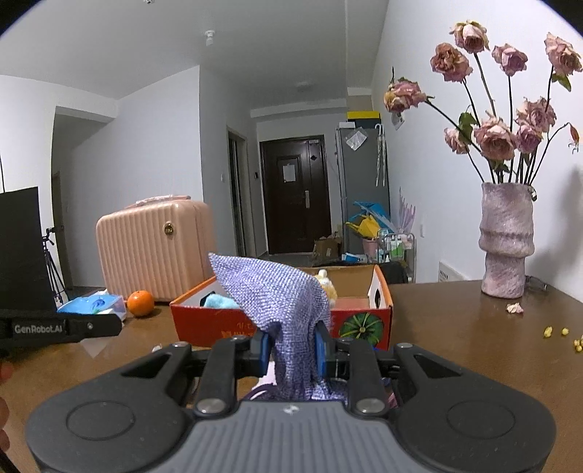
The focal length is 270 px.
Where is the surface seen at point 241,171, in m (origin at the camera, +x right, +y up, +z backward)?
(-0.785, 1.423, -4.001)

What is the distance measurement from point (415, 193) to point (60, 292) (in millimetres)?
3495

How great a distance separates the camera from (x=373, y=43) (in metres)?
1.93

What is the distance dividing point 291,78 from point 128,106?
2210 mm

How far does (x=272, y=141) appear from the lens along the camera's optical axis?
4571mm

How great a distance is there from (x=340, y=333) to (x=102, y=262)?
615mm

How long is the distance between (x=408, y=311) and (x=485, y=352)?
182mm

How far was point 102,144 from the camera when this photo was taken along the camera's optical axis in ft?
9.00

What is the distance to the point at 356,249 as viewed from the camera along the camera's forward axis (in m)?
3.03

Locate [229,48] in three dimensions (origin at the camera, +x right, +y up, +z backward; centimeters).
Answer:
(-66.4, 225.9, -213.8)

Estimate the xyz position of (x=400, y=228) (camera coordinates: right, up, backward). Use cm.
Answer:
(101.1, 32.2, -237.8)

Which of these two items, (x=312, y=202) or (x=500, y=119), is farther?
(x=312, y=202)

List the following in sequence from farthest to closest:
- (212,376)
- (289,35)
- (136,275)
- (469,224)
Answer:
(289,35), (469,224), (136,275), (212,376)

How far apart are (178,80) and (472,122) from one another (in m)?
3.25

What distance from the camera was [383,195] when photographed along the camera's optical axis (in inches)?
112.63

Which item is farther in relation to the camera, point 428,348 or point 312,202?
point 312,202

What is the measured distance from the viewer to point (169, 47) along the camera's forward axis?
72.73 inches

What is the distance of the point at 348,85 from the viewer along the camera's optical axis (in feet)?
10.14

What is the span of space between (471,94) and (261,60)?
8.754 feet

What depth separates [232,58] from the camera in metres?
2.37

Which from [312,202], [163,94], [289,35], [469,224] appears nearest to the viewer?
[469,224]

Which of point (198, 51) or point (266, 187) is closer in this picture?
point (198, 51)

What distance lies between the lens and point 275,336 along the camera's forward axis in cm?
11.6
